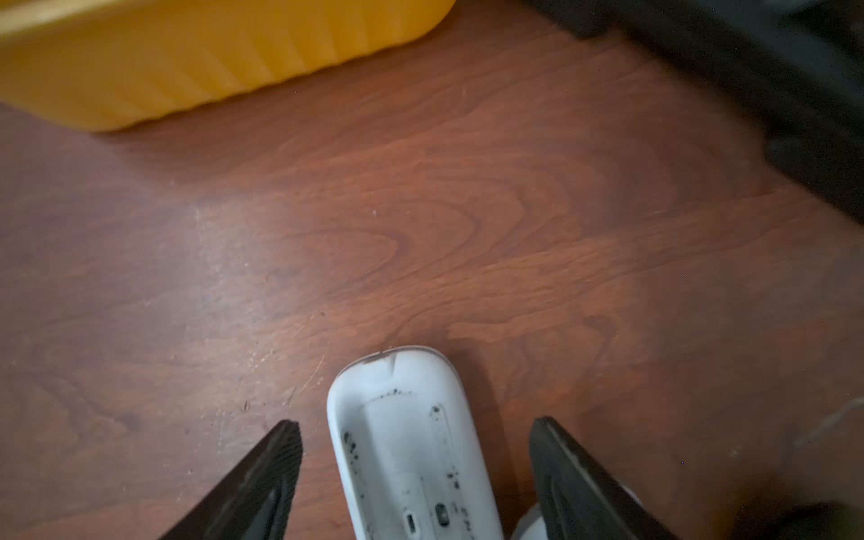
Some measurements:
Across and up/down, how far is the storage box at (x=210, y=56) from where the TCP is pointing? It needs 3.4 inches to the left and 4.1 inches up.
how far till the fingertips are even with the storage box at (x=210, y=56) 3.2 inches in the pointing direction.
